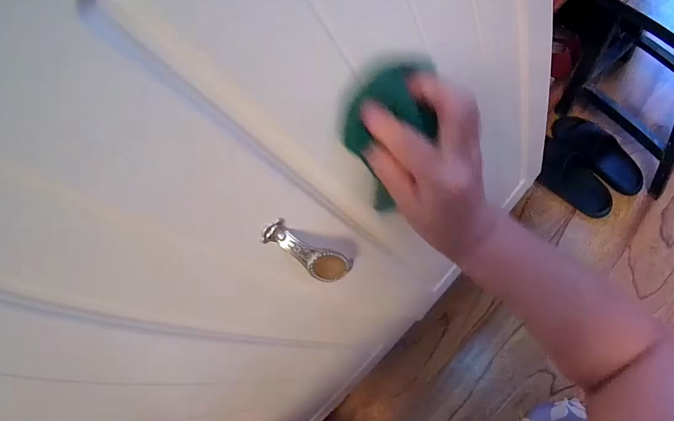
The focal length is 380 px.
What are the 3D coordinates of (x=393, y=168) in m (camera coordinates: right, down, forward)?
(0.038, -0.028, 0.251)

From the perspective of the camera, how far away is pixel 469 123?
0.767ft

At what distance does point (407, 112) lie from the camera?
0.231 metres

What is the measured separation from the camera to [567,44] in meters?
0.685

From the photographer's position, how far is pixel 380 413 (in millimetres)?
739

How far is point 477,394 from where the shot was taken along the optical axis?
0.671 metres

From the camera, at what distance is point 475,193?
0.246 m

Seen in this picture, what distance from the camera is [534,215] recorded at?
739 mm

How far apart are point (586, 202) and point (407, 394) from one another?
1.907 feet

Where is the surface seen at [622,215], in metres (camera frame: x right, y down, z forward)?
(0.624, -0.006, 0.655)

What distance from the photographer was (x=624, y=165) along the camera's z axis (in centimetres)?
66.6

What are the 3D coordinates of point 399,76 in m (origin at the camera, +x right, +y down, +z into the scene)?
(0.037, -0.086, 0.225)

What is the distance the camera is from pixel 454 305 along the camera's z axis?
0.759 meters
